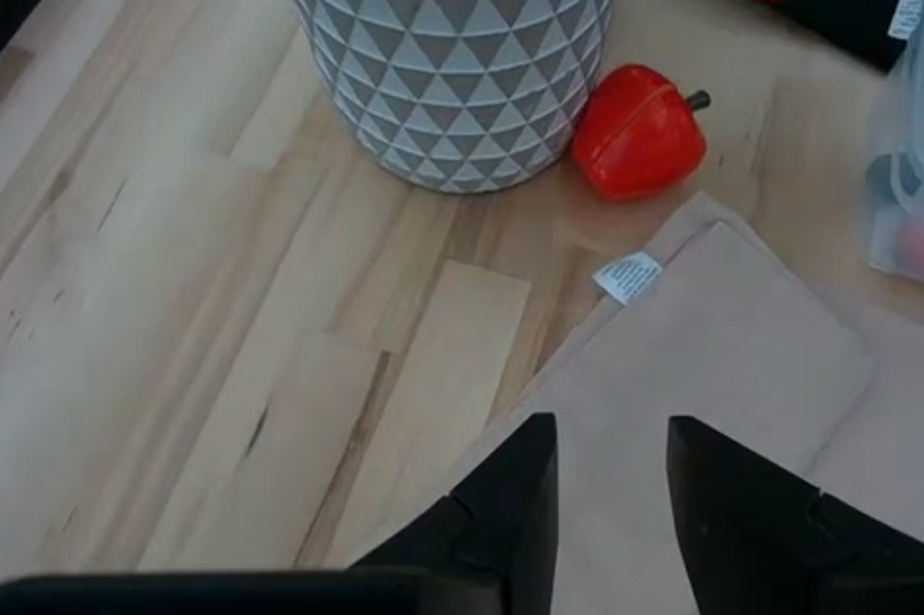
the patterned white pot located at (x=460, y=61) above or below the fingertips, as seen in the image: Above.
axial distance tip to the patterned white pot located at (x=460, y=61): 147 millimetres.
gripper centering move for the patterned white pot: Left by 45 millimetres, then up by 72 millimetres.
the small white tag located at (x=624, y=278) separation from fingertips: 188 millimetres.
